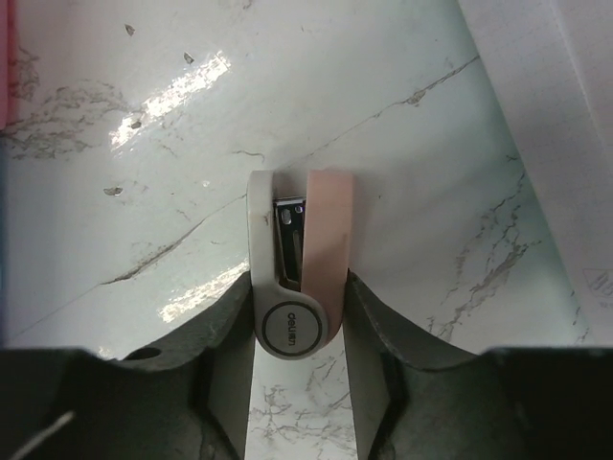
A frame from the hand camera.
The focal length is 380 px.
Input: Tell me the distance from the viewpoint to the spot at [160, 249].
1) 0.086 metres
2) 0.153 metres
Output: 2
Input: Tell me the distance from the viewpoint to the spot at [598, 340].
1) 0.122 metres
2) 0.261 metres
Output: 1
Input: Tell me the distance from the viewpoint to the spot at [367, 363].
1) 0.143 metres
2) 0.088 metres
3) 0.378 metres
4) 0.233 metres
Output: 2
